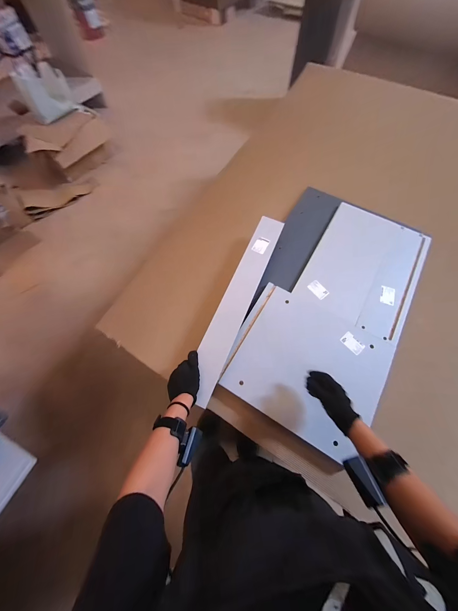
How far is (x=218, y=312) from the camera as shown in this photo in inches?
24.94

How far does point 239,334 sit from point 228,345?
0.05 meters

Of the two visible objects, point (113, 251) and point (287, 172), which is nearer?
point (287, 172)

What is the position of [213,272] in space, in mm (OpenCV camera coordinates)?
(-58, -123, 836)

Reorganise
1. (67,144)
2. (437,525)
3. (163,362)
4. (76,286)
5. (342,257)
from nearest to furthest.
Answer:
(437,525) < (163,362) < (342,257) < (76,286) < (67,144)

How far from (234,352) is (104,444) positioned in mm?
1642

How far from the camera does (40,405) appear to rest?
1527 millimetres

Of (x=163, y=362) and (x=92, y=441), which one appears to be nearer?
(x=163, y=362)

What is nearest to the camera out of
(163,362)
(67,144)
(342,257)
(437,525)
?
(437,525)

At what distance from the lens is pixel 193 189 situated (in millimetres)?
2339

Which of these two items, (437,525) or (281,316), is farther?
(281,316)

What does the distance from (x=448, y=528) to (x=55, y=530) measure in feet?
6.58

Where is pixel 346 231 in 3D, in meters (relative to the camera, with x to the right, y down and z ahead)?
(0.418, -0.265, 0.795)

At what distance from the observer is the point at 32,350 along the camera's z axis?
1.55 m

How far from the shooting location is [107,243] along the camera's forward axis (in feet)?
6.80

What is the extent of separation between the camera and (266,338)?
721 millimetres

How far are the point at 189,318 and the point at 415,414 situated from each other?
75.8 centimetres

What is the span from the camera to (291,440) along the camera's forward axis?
0.58m

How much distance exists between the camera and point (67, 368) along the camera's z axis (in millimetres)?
1663

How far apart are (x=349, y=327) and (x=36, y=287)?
1.98 meters

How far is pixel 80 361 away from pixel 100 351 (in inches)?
5.89

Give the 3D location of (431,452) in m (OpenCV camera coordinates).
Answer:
(0.575, 0.415, 0.632)

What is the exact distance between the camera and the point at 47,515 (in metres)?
1.34
